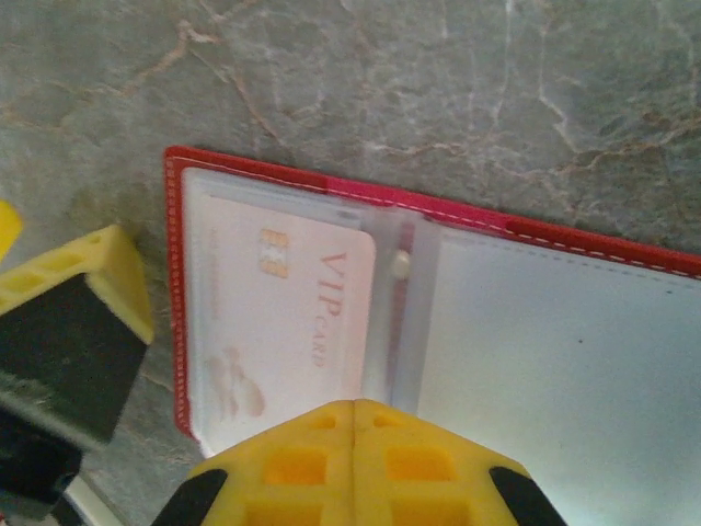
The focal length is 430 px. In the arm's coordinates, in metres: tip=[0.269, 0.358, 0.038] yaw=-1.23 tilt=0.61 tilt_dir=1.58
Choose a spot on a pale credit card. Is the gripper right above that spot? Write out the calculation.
Pale credit card: pixel (288, 279)
Going straight down, the gripper lands at: (393, 385)
Gap right in the image ≈ -0.031 m
Gap up in the image ≈ 0.023 m
Image right, in the arm's axes = (cos(yaw), sin(yaw)) = (cos(-1.23), sin(-1.23)) = (0.334, -0.942)
Image up, in the arm's axes = (-sin(yaw), cos(yaw)) = (0.942, 0.334)
Move = gap right × image right + gap up × image up = -0.031 × (0.334, -0.942) + 0.023 × (0.942, 0.334) = (0.011, 0.037) m
New position = tip + move = (0.269, 0.358) + (0.011, 0.037) = (0.280, 0.395) m
Distance to move = √(0.011² + 0.037²) = 0.039 m
Lined up (within 0.02 m)? 0.039 ≥ 0.02, so no
